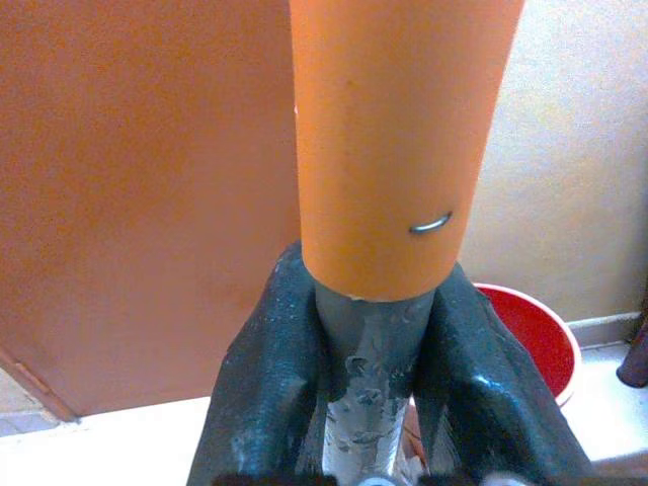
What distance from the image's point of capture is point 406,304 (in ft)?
0.205

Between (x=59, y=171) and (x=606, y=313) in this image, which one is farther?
(x=606, y=313)

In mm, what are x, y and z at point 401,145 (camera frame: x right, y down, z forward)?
(9, -13, 53)

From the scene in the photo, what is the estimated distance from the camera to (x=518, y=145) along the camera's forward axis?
2.067ft

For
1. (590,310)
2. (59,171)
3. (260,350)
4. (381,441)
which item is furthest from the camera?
(590,310)

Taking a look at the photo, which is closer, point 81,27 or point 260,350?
point 260,350

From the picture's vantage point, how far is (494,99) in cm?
5.6

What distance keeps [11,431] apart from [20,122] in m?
0.798

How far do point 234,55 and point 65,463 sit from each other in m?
0.925

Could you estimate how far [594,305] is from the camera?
0.873 metres

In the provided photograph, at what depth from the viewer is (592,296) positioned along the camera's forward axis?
33.66 inches

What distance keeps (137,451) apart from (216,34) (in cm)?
84.9

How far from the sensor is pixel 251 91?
21.53 inches

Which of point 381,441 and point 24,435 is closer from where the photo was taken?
point 381,441

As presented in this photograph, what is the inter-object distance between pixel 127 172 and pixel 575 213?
737 millimetres

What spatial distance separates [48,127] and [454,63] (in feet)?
2.166

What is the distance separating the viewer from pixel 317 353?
6.5 centimetres

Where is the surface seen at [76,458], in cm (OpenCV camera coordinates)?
(-55.2, 46.8, 89.7)

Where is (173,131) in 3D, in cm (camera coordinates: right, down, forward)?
(-21.7, -15.7, 57.3)

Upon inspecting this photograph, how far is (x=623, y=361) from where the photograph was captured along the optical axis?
850 mm

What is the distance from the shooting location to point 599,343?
3.050 feet

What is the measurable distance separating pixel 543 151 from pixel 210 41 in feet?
1.667

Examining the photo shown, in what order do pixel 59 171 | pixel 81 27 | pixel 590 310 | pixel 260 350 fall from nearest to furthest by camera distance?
pixel 260 350 < pixel 81 27 < pixel 59 171 < pixel 590 310
